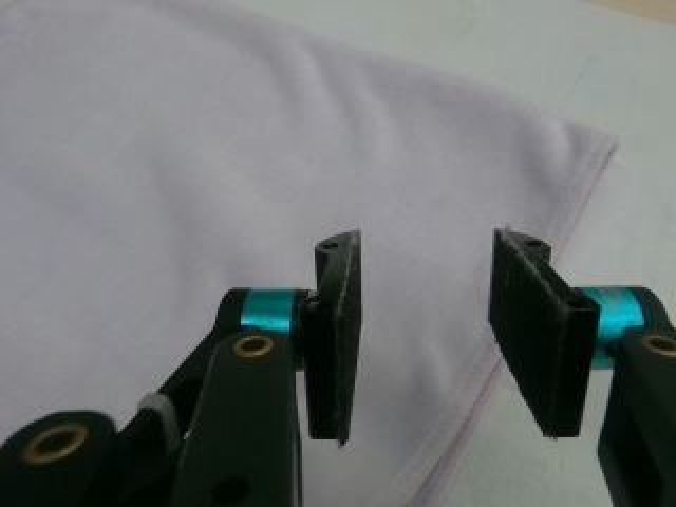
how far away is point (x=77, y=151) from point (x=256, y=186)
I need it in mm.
99 mm

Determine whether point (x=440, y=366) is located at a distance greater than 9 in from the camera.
No

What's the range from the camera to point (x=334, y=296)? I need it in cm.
7.6 cm

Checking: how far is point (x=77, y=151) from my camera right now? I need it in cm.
23.9 cm

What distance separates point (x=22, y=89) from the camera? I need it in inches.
10.8 in

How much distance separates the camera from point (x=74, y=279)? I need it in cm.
19.6 cm

